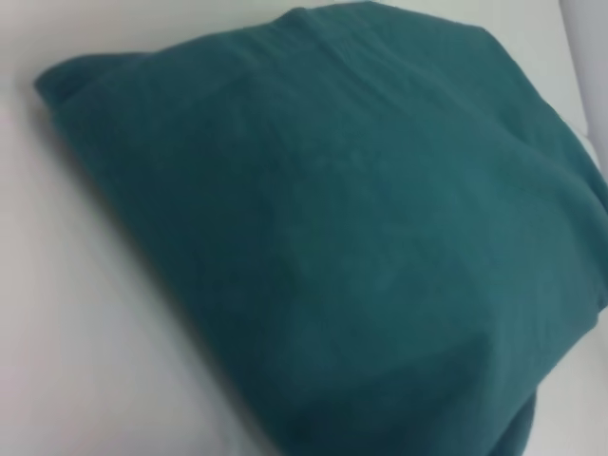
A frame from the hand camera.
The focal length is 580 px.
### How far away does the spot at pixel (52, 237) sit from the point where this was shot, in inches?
Approx. 6.3 in.

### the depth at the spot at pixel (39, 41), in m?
Approx. 0.172 m.

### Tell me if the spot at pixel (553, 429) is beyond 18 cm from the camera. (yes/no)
Yes.

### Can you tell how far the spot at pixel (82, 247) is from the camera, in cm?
Approx. 16.5 cm.

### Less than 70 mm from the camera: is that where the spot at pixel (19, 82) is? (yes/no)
No.

